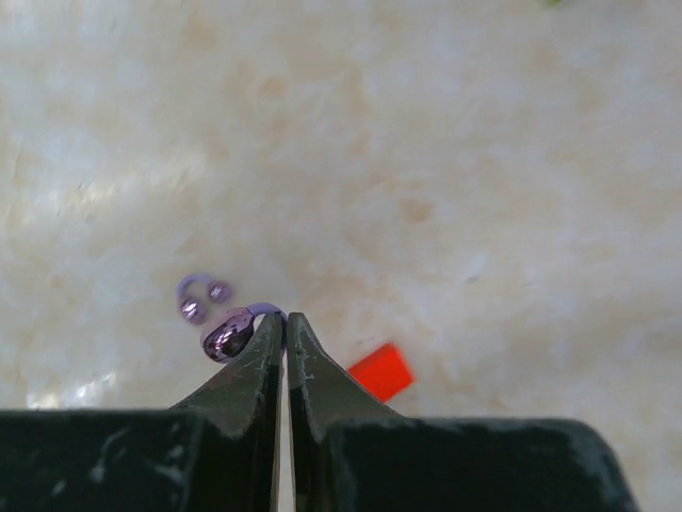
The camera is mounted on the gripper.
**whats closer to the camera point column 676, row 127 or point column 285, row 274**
point column 285, row 274

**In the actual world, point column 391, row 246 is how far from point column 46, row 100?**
around 20.8 centimetres

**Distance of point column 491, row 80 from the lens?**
around 29.7 centimetres

